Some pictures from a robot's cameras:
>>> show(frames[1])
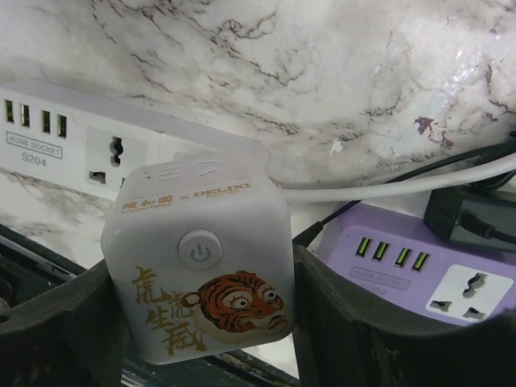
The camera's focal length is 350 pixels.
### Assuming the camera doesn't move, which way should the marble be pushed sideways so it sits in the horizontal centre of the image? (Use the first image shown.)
left

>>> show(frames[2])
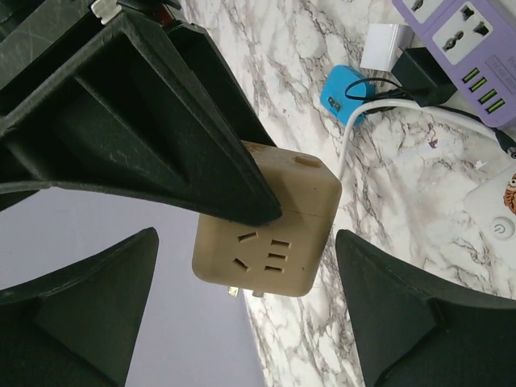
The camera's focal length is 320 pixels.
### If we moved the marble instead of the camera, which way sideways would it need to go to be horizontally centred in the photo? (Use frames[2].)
left

